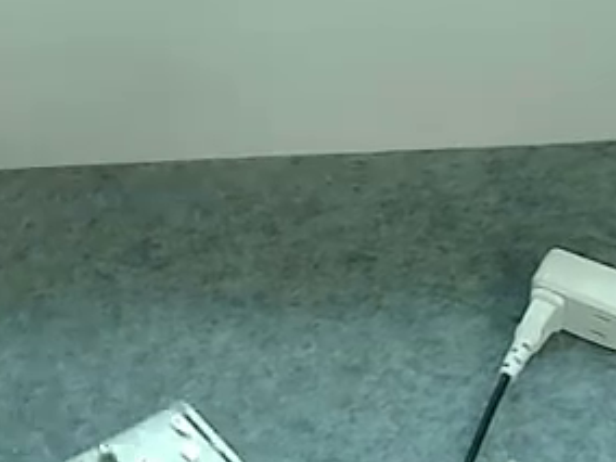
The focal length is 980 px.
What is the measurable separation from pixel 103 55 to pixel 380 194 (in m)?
0.154

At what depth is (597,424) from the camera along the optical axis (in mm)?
406

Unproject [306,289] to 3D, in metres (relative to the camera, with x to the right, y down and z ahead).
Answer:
(0.000, 0.028, 0.469)

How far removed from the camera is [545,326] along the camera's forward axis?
416 mm

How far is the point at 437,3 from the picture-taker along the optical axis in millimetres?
449

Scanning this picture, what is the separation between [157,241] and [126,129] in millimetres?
66

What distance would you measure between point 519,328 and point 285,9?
0.176m

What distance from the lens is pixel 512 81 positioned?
47.6 cm

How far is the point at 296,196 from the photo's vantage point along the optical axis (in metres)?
0.506

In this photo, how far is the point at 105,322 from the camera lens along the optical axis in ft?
1.559

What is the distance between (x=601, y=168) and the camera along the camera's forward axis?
1.599ft

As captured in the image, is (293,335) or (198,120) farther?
(198,120)

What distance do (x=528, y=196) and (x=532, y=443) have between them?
0.428ft

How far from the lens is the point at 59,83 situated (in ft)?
1.646

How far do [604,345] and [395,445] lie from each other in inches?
3.84

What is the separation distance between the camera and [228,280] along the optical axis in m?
0.480

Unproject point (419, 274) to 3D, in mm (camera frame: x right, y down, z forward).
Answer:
(52, 21, 465)

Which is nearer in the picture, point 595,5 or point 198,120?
point 595,5

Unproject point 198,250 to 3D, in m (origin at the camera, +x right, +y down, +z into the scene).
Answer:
(-0.055, 0.010, 0.494)

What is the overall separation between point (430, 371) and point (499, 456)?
0.159 feet
